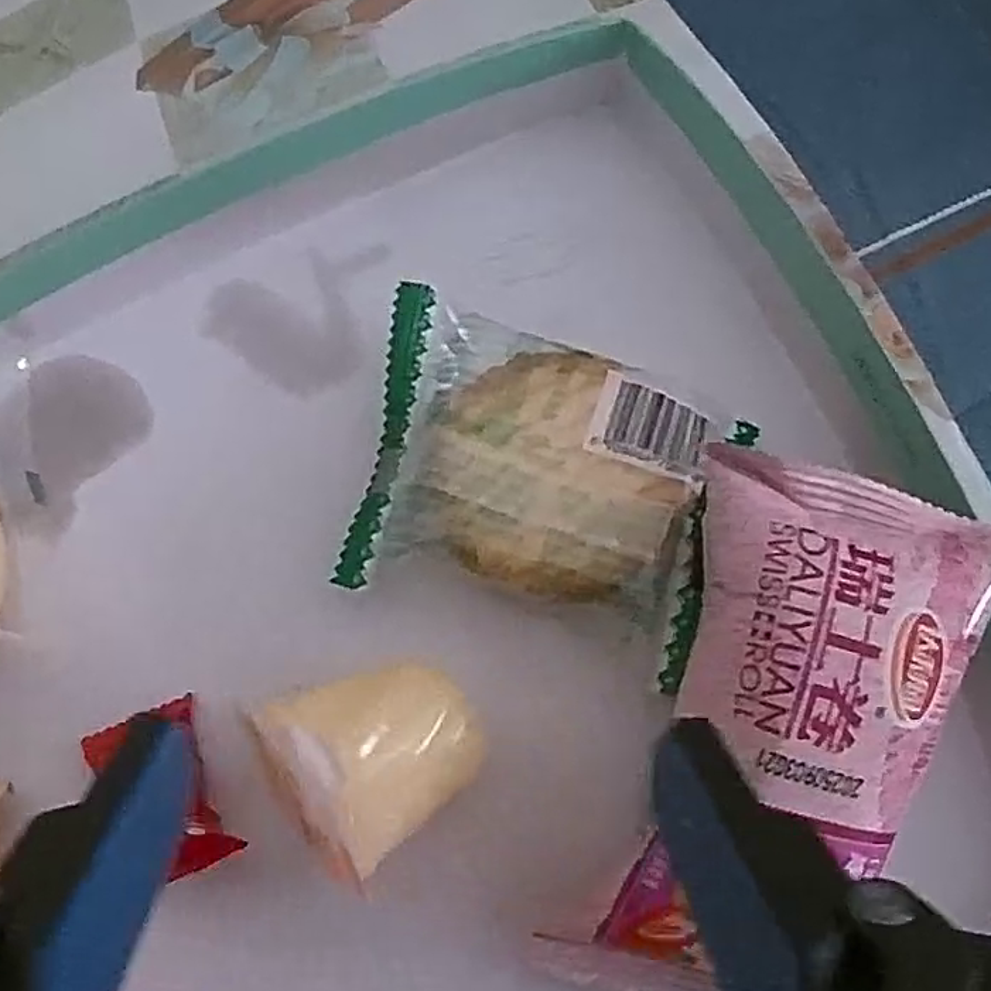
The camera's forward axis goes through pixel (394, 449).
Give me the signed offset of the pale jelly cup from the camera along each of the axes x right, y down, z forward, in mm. -6, 44, 142
